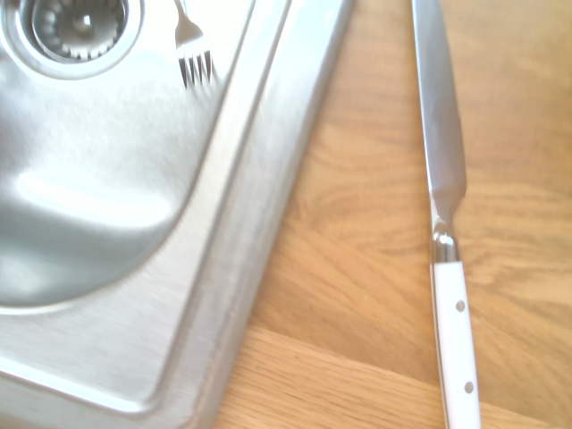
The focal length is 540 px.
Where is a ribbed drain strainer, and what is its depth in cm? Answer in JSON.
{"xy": [74, 30], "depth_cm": 46.7}
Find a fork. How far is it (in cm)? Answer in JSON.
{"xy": [193, 51], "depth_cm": 45.0}
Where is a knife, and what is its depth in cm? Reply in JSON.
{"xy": [440, 113], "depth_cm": 25.5}
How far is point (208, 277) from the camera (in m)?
0.237
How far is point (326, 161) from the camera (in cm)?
25.5
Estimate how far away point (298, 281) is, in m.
0.251
